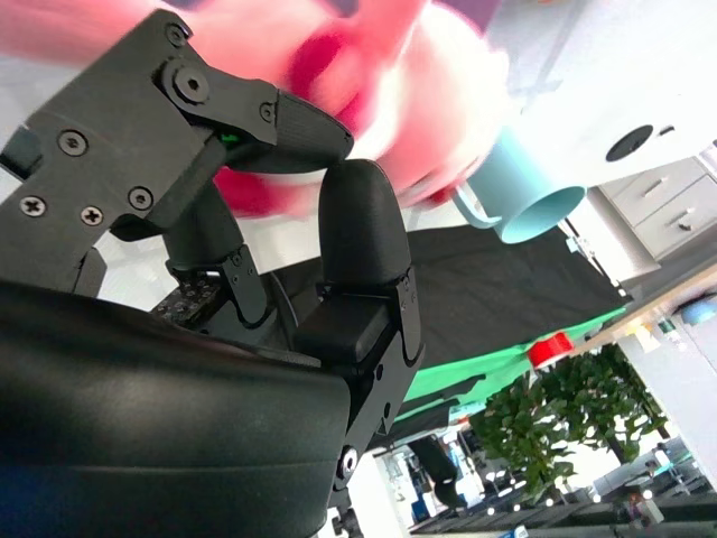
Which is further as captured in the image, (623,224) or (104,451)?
(623,224)

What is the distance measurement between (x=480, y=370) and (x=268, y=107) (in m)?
0.94

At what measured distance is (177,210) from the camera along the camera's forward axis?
0.08 metres

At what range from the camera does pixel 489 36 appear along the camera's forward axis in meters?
0.30

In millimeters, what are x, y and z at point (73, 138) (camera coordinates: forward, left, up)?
(66, 43, 20)

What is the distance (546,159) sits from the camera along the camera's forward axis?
34.3 centimetres

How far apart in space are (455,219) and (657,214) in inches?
68.21

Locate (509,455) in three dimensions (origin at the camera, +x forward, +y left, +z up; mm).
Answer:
(4211, -1415, -1759)

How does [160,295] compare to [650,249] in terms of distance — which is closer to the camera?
[160,295]

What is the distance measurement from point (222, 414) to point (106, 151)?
4.5cm

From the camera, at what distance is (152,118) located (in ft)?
0.25

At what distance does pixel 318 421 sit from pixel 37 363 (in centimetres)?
4.5

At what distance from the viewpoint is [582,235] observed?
3.416 feet

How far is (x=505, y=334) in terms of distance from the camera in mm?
876

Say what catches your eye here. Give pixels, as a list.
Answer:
- doll (426,101)

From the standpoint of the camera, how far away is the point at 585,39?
1.124ft

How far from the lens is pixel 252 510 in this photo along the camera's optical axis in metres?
0.07

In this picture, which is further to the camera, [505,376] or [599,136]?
[505,376]
